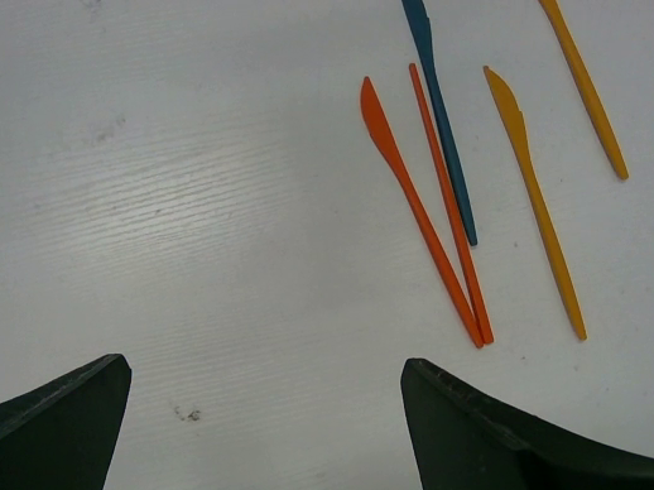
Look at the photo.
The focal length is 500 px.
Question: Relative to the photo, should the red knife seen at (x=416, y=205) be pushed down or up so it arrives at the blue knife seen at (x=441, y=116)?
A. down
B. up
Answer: B. up

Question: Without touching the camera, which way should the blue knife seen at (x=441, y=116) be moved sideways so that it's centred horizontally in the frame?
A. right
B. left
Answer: B. left

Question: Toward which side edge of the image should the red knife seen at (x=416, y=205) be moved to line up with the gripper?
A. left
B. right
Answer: A. left

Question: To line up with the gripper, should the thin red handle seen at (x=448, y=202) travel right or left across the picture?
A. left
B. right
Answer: A. left

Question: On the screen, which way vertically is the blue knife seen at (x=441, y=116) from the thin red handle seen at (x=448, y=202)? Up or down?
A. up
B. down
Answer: A. up

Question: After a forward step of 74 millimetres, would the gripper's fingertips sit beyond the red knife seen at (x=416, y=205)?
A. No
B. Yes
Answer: A. No

